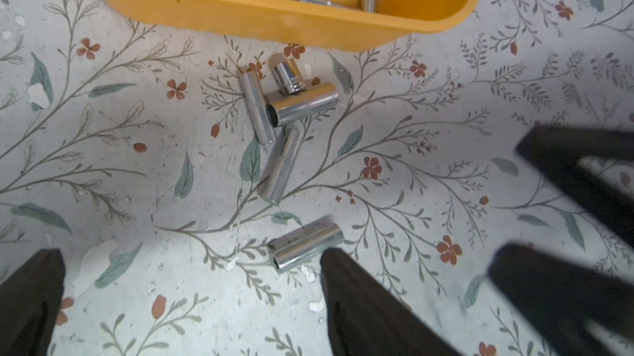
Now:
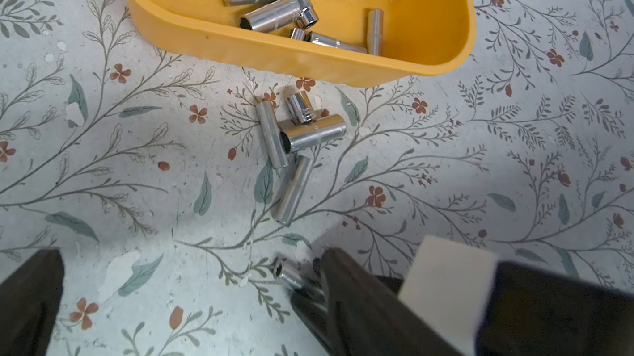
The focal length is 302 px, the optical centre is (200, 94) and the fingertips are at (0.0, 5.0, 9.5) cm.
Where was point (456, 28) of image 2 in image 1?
out of view
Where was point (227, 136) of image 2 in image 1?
[209, 111]
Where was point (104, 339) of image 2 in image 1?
[82, 333]
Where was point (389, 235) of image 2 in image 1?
[386, 207]
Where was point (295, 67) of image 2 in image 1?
[282, 32]
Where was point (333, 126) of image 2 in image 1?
[324, 95]
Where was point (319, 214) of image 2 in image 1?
[311, 190]
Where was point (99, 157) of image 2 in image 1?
[67, 141]
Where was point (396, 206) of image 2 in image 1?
[393, 177]
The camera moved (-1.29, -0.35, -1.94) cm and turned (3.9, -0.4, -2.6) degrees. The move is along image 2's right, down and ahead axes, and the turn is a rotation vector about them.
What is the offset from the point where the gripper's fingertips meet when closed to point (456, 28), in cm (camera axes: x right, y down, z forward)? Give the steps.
In image 1: out of view, so can't triangulate
Depth by eye: about 21.4 cm
Right of the camera: about 18.3 cm
Down from the camera: about -4.4 cm
From the fingertips = (right, down, depth) - fingertips = (18.3, -4.4, 21.4) - (0.0, 5.0, 9.5) = (18.3, -9.4, 11.9) cm
Between the fingers? no
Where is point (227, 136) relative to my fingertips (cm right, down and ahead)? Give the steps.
In image 1: (209, 111)
Lens distortion: small
With the camera's turn undone = (209, 111) rotated by (-3.9, 0.4, 2.6) degrees = (210, 132)
Disparity in x = 210 - 227 = -17 px
Pixels from centre = 210 - 200 = 10 px
Depth = (focal length * move right - pixels from centre * move ahead) / disparity = (302 * (-1.29) - 10 * (-1.94)) / (-17) = (-389.58 - (-19.4)) / (-17) = -370.18 / (-17) = 21.8 cm
Right of the camera: about 2.0 cm
Down from the camera: about 2.8 cm
From the fingertips = (right, down, depth) - fingertips = (2.0, 2.8, 21.8) - (0.0, 5.0, 9.5) = (2.0, -2.2, 12.3) cm
Between the fingers? no
